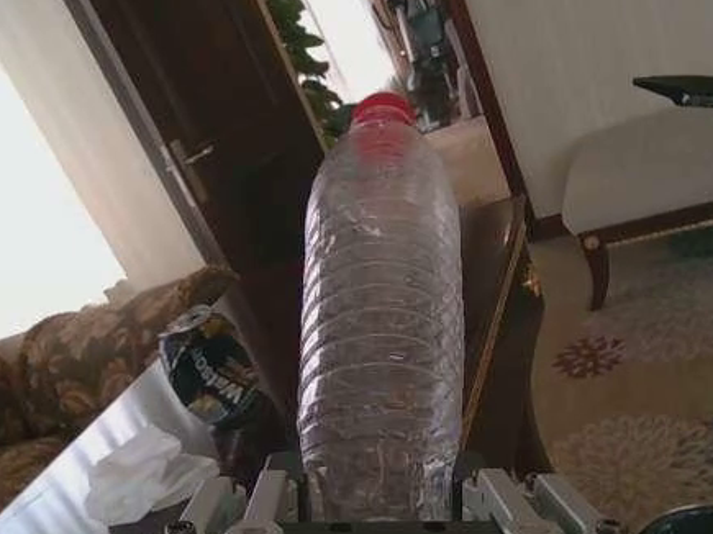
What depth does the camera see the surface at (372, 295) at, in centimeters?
Approximately 20.5 cm
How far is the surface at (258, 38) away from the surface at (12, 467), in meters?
Approximately 1.978 m
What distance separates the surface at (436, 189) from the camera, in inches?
Approximately 9.7 in
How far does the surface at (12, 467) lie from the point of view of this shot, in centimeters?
Approximately 137.2 cm
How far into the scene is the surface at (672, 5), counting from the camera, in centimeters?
Approximately 226.1 cm
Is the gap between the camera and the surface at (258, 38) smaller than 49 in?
Nope
